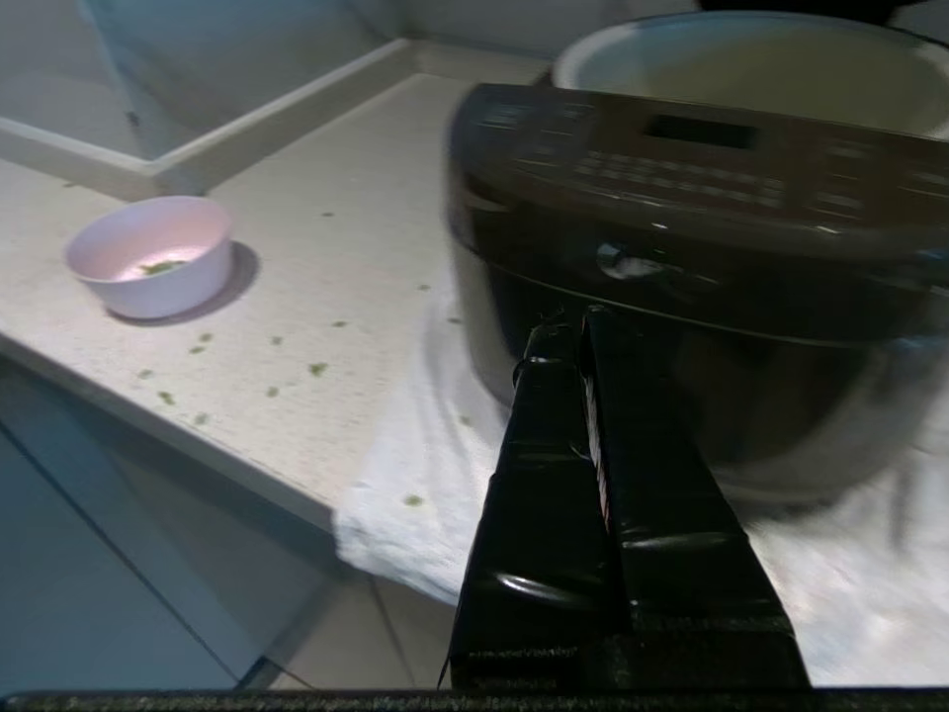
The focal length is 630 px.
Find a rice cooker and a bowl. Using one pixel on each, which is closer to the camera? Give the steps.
Rice cooker: at (754, 184), depth ≈ 23.3 cm
Bowl: at (152, 253), depth ≈ 54.2 cm
Compare the depths: 23.3 < 54.2
Closer: rice cooker
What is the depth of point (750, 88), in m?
0.48
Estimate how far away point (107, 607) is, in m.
0.73
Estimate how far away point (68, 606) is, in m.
0.69
